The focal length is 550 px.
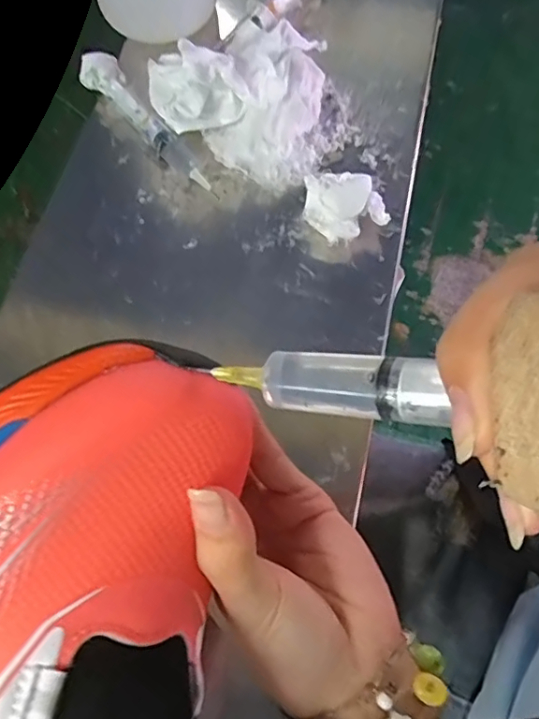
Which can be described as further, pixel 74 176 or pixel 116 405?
pixel 74 176

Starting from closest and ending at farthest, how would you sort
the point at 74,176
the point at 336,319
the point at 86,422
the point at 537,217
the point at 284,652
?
1. the point at 86,422
2. the point at 284,652
3. the point at 336,319
4. the point at 74,176
5. the point at 537,217

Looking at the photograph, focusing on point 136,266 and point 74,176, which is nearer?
point 136,266

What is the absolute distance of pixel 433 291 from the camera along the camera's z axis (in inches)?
47.02

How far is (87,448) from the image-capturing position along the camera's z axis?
0.161m

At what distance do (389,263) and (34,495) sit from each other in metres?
0.270

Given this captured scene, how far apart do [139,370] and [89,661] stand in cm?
8.4

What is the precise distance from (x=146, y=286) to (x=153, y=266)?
16mm

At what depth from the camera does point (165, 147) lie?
0.374 m

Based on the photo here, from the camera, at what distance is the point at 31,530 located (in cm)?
15.6

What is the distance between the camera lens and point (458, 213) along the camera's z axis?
1272 mm

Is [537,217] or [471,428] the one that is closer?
[471,428]

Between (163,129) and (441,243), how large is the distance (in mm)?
977

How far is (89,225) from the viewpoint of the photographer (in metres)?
0.370

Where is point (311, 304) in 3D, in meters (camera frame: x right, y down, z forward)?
(0.026, -0.034, 0.346)

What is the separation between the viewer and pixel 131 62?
433 mm

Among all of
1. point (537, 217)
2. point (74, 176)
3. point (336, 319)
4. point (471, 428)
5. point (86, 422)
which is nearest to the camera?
point (471, 428)

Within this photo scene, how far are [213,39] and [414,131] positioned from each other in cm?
18.7

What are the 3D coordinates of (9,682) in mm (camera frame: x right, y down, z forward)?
(-71, 88, 151)

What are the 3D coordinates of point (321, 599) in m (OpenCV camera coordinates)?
(0.020, 0.094, 0.215)

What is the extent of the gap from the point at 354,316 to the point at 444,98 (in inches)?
51.76

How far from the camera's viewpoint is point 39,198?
40.1 centimetres

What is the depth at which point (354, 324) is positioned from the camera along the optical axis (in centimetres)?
34.1
